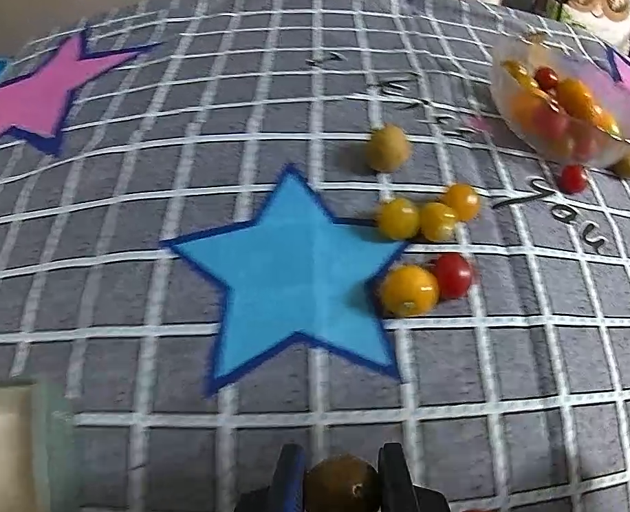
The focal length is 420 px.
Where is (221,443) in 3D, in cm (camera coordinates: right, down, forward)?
(-4.0, 7.6, 16.1)

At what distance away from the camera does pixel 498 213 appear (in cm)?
23.4

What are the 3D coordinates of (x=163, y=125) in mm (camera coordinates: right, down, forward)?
(-105, -95, 276)

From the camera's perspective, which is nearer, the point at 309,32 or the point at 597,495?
the point at 597,495

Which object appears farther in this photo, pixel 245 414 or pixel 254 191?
pixel 254 191

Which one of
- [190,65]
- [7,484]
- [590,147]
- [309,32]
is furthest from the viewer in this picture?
[309,32]

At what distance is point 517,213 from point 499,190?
1.9 centimetres

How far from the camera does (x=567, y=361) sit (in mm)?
181

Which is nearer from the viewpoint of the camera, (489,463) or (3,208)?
(489,463)

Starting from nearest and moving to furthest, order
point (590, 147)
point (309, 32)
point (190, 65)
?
point (590, 147) → point (190, 65) → point (309, 32)

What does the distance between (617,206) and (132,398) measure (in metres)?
0.326

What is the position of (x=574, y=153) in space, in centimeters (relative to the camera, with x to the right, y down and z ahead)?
(17.3, -7.9, 24.6)

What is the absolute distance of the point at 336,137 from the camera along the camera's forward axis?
0.868 feet

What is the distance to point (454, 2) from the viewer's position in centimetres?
39.1

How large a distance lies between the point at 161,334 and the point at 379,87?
228 millimetres

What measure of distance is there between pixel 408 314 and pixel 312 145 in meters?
0.128

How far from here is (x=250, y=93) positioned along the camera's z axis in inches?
11.64

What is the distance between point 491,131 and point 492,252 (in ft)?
0.372

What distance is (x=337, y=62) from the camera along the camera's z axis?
322mm

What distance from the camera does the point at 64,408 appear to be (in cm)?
15.1

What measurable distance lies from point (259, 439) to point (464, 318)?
11.2cm

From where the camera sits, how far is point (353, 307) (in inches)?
7.78

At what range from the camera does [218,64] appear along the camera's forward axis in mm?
323
